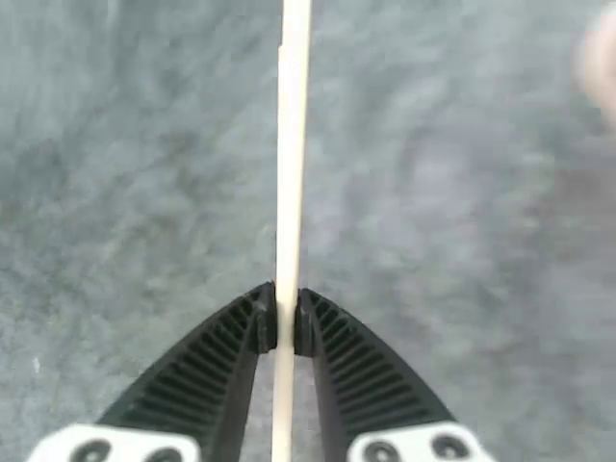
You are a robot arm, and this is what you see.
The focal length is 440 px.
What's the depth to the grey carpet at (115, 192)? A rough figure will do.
0.15 metres, roughly.
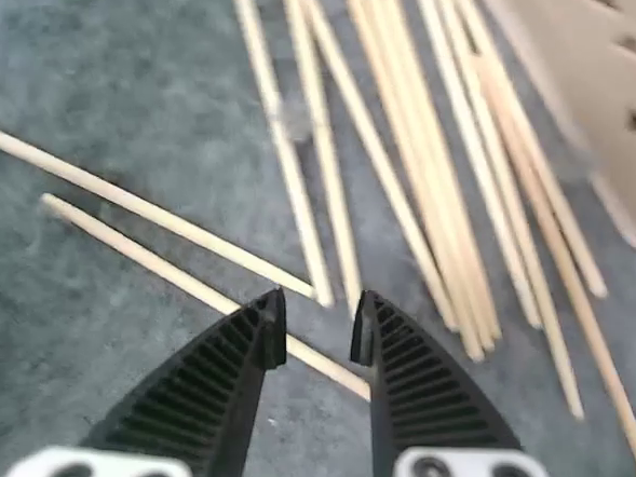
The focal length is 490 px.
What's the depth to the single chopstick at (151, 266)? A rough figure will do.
0.18 metres, roughly.
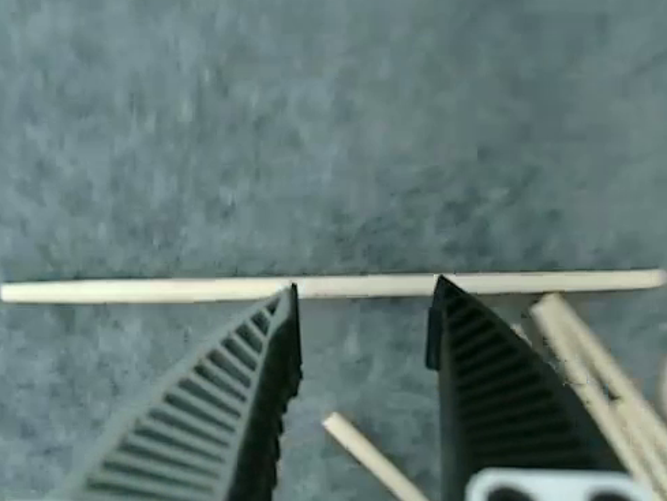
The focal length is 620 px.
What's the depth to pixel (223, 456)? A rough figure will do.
0.09 metres, roughly.
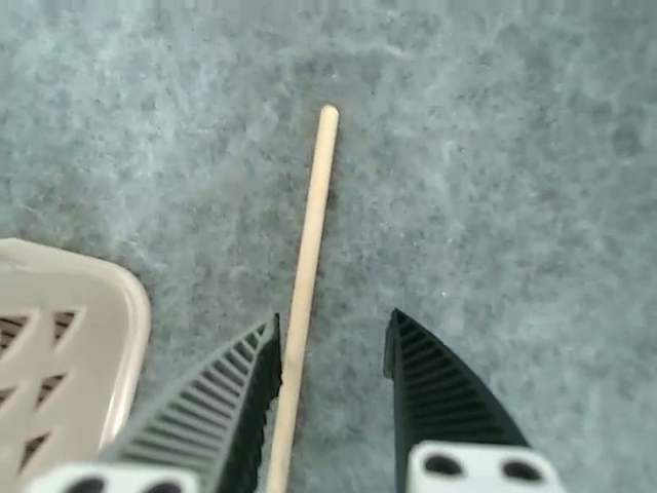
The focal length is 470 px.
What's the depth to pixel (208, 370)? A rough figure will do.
0.10 metres, roughly.
